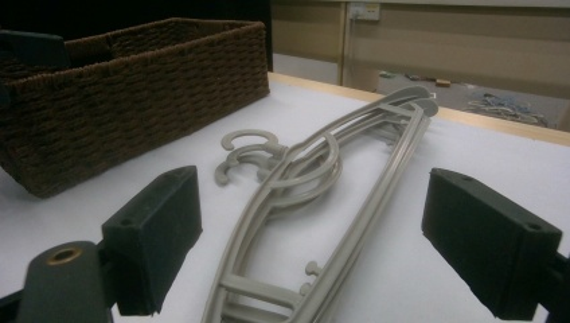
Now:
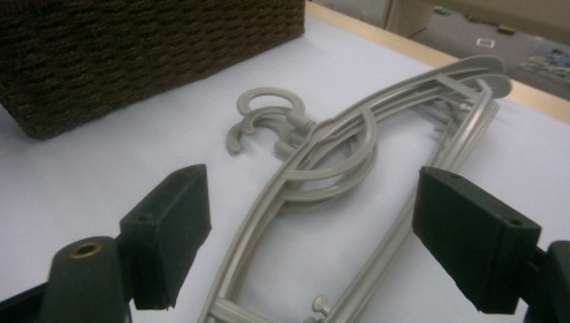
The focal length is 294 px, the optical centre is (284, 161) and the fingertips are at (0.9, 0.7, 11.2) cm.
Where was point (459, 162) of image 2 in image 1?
[404, 162]
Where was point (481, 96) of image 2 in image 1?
[415, 113]
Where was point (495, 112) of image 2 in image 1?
[427, 124]
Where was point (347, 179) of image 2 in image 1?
[322, 184]
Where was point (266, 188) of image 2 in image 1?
[254, 197]
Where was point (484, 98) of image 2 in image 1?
[417, 115]
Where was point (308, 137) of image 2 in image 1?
[284, 157]
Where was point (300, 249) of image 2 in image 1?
[290, 246]
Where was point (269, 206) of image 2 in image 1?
[258, 210]
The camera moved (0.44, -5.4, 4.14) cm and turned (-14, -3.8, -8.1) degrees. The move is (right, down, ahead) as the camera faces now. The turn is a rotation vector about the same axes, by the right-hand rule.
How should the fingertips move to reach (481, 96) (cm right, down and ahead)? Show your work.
Match in image 1: (415, 113)
Lens distortion: small
Corrected for the turn = (415, 113) rotated by (14, 3.8, 8.1) degrees = (460, 55)
Parallax in y = 55 - 96 = -41 px
Pixels from centre = 55 - 161 = -106 px
Depth = (focal length × move down - pixels from centre × move ahead) / parallax = (294 × (-5.4) - (-106) × 4.14) / (-41) = (-1587.6 - (-438.84)) / (-41) = -1148.76 / (-41) = 28.0 cm
Right of the camera ≈ 19.0 cm
Down from the camera ≈ -6.3 cm
Offset = (right, down, depth) - fingertips = (19.0, -6.3, 28.0) - (0.9, 0.7, 11.2) = (18.1, -7.0, 16.8) cm
Between the fingers? no
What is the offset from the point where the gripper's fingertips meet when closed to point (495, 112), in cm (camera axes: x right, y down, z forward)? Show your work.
Match in image 1: (427, 124)
Lens distortion: small
Corrected for the turn = (427, 124) rotated by (14, 3.8, 8.1) degrees = (470, 69)
Parallax in y = 69 - 112 = -43 px
Pixels from centre = 69 - 161 = -92 px
Depth = (focal length × move down - pixels from centre × move ahead) / parallax = (294 × (-5.4) - (-92) × 4.14) / (-43) = (-1587.6 - (-380.88)) / (-43) = -1206.72 / (-43) = 28.1 cm
Right of the camera ≈ 20.4 cm
Down from the camera ≈ -4.8 cm
Offset = (right, down, depth) - fingertips = (20.4, -4.8, 28.1) - (0.9, 0.7, 11.2) = (19.5, -5.5, 16.9) cm
Between the fingers? no
